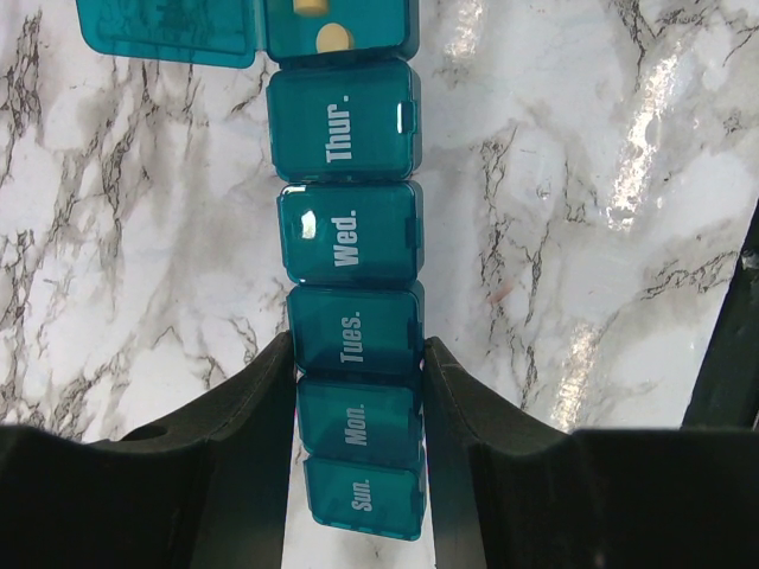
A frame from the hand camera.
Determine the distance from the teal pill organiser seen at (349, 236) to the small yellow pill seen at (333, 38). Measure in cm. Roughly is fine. Around 5 cm.
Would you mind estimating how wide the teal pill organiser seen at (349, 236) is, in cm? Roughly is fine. Around 3 cm.
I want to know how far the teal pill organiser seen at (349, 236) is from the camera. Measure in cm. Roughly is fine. Around 12 cm.
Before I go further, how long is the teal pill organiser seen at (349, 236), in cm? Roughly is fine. Around 4 cm.
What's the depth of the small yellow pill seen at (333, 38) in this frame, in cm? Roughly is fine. Around 11 cm.
